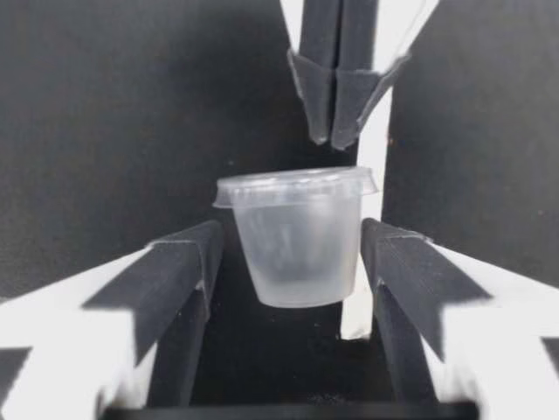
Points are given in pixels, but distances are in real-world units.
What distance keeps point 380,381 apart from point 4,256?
117 mm

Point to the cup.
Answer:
(301, 241)

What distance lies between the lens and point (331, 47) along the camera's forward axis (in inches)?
4.99

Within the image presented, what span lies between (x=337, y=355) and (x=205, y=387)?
0.039m

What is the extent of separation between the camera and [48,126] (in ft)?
0.576

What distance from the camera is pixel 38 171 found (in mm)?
172

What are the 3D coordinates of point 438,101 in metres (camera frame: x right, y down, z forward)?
(0.047, -0.035, 0.187)

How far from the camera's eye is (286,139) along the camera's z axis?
0.180 m

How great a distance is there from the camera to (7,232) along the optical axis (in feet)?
0.546

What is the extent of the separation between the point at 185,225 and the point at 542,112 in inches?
4.91

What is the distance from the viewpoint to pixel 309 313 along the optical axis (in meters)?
0.166

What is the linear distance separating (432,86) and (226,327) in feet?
0.342

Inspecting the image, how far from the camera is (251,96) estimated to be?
183mm

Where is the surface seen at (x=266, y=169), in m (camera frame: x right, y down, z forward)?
(-0.009, -0.012, 0.176)

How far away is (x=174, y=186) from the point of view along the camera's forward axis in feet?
0.569
